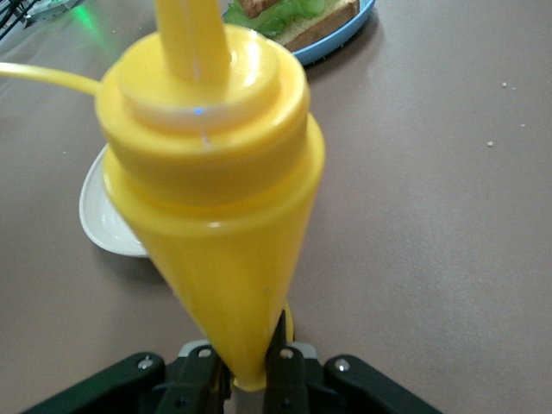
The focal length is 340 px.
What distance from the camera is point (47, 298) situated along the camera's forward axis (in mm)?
256

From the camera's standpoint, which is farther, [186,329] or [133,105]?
[186,329]

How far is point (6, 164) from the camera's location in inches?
16.75

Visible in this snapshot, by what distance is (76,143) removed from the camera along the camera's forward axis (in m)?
0.395

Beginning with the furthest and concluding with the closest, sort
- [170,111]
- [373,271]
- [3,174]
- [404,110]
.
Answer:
[3,174], [404,110], [373,271], [170,111]

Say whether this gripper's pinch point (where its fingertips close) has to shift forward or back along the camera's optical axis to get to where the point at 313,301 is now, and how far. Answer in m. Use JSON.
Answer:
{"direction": "forward", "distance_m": 0.022}

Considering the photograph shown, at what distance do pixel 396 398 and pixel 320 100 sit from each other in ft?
0.797

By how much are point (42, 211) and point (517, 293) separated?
39.2 cm

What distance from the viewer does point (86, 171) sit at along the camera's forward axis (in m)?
0.349

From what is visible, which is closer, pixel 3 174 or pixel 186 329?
pixel 186 329

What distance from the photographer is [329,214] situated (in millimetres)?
216

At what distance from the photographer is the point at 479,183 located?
194 mm

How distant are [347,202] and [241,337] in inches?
5.33

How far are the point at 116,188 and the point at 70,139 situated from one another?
41.9 centimetres

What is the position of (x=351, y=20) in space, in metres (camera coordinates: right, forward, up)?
(0.074, 0.334, 0.190)

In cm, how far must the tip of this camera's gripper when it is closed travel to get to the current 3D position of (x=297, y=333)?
2.6

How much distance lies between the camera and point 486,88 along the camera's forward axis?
23.4 cm

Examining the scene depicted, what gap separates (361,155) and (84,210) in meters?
0.217

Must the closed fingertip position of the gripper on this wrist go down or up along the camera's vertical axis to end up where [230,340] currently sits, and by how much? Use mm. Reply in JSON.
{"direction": "up", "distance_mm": 19}

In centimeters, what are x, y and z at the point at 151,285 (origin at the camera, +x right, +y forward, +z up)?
(-8.8, 23.0, -5.3)

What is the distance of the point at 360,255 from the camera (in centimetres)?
19.2

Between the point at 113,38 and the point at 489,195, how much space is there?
64.2 cm

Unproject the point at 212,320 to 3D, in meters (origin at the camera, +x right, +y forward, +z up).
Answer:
(-0.017, 0.088, -0.030)

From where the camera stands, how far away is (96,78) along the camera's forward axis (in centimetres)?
49.6

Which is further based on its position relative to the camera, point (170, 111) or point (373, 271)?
point (373, 271)

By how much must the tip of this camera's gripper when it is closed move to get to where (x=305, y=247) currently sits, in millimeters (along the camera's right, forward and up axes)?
(28, 43, 36)

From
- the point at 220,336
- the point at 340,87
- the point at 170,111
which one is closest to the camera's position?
the point at 170,111
